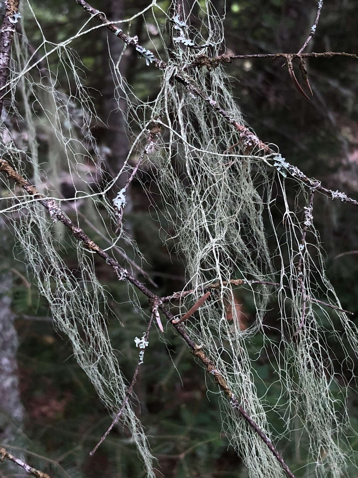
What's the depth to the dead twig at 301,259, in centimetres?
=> It's about 27.6 centimetres away.
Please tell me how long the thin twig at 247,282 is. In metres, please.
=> 0.096 metres end to end.
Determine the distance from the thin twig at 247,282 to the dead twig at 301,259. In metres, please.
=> They're about 0.032 metres apart.
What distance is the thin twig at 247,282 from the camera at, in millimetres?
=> It's roughly 292 millimetres from the lens.
